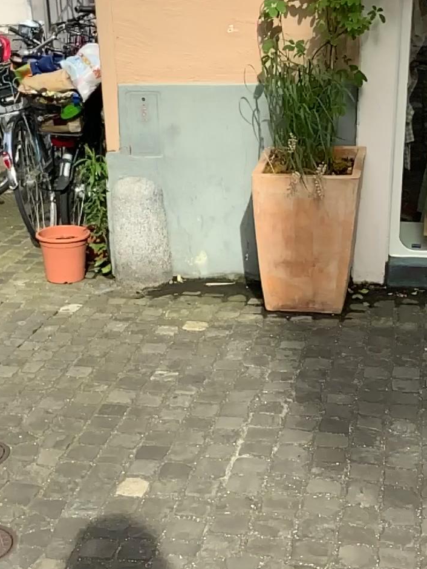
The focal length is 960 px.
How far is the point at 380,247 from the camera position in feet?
14.2

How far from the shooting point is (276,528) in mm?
2547

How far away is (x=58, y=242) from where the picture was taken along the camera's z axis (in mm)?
4519

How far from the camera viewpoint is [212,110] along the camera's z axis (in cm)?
421

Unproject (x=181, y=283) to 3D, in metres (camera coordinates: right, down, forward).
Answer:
(-0.15, 0.00, 4.49)

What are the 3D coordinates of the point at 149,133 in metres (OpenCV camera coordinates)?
(-0.29, -0.67, 4.30)

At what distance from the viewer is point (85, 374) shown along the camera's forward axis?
3515 millimetres

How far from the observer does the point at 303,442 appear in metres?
3.00

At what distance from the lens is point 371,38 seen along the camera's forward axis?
3.95 m

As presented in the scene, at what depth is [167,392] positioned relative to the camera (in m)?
3.36

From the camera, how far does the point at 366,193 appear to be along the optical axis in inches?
165

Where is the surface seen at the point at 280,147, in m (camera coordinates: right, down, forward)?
(0.26, -0.53, 3.76)
